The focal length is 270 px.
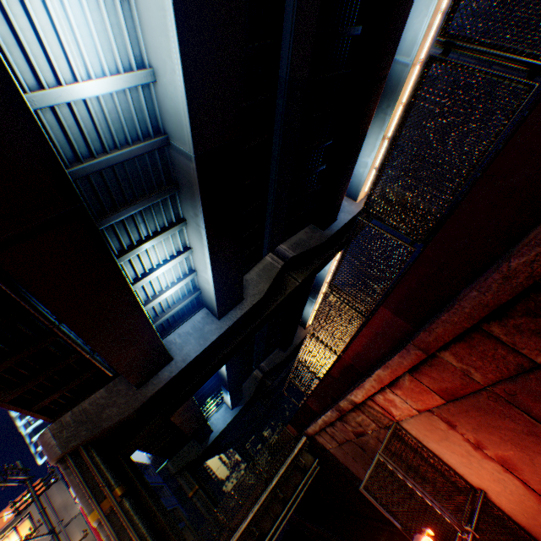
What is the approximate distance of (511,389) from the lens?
4.75 meters

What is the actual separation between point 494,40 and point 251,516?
42341 mm

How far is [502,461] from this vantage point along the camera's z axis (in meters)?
5.97

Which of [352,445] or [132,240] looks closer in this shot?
[132,240]

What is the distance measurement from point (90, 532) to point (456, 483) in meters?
24.9

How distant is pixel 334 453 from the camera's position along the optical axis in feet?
46.6

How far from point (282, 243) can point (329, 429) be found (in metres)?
12.7

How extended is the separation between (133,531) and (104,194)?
12965 millimetres

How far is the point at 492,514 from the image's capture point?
7398mm

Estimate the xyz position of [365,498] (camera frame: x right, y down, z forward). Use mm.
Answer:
(5287, 12666, 15039)

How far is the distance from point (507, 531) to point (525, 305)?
23.2 ft

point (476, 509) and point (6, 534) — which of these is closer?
point (476, 509)

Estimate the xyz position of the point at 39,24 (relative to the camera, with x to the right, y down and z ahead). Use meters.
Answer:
(-4.69, -5.00, 5.48)

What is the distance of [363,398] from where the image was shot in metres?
8.22

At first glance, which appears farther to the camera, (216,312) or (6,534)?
(6,534)

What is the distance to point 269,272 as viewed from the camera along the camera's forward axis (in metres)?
19.0

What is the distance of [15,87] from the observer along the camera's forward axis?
462 centimetres

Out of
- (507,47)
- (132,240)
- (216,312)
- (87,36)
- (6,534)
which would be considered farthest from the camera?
(6,534)

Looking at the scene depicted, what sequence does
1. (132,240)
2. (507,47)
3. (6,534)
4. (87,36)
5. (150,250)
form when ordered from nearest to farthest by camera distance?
1. (507,47)
2. (87,36)
3. (132,240)
4. (150,250)
5. (6,534)

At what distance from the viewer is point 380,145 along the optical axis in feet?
68.7

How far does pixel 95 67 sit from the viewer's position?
21.5ft

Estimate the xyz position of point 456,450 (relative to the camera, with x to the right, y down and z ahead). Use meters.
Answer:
(4.73, 4.60, 6.89)

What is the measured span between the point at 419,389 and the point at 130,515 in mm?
12938
